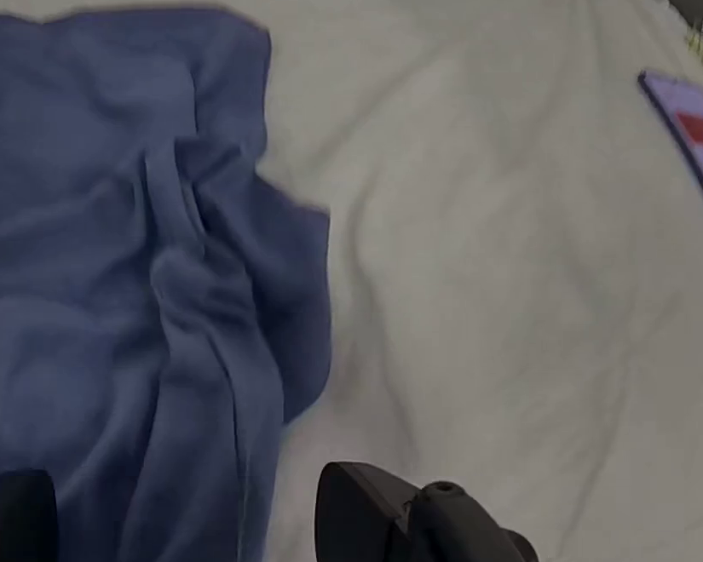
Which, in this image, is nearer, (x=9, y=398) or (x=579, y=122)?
(x=9, y=398)

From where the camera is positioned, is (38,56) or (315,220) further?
(38,56)

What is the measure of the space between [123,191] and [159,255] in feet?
0.12

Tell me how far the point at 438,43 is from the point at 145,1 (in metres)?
0.22

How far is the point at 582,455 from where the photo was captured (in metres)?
0.17

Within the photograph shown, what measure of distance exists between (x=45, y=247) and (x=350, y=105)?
17.3cm

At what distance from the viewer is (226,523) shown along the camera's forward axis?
0.407 feet

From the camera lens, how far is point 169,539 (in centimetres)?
11.7

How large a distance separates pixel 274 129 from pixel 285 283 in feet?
0.35

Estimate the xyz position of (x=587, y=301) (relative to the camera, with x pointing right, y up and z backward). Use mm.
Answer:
(109, -10, -209)

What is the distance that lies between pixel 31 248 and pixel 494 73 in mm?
280

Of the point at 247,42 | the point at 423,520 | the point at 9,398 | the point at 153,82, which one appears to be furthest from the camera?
the point at 247,42

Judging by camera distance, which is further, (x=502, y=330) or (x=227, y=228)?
(x=502, y=330)

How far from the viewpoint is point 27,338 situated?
14.3 cm

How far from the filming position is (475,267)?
209 millimetres

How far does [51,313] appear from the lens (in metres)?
0.15

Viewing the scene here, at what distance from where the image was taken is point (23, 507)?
79mm

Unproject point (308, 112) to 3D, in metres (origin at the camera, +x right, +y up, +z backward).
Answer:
(-0.020, 0.088, -0.246)

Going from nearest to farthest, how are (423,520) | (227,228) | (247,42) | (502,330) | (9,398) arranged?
(423,520), (9,398), (227,228), (502,330), (247,42)

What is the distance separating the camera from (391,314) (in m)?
0.19

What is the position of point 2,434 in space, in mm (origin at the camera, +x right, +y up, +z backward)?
(-114, -56, -128)

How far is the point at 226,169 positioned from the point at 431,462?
0.440ft

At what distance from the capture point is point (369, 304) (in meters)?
0.19
